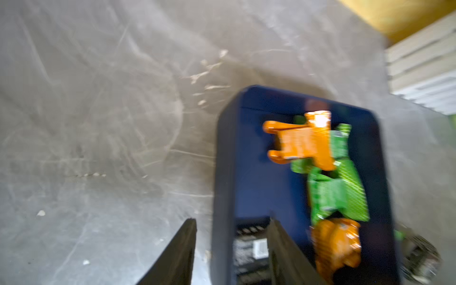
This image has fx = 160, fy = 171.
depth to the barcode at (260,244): 159mm
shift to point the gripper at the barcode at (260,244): right: 31mm / down: 72mm
